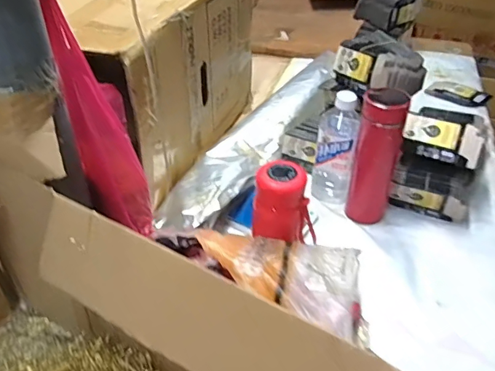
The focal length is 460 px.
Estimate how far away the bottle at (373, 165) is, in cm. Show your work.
Opposite edges: (389, 89), (361, 224)
Actual size: about 21.7 cm
Apparent size = sqrt((389 - 361)^2 + (224 - 89)^2) = 138 px
Distance from the camera = focal length * actual size / apparent size = 460 * 21.7 / 138 = 72.3 cm
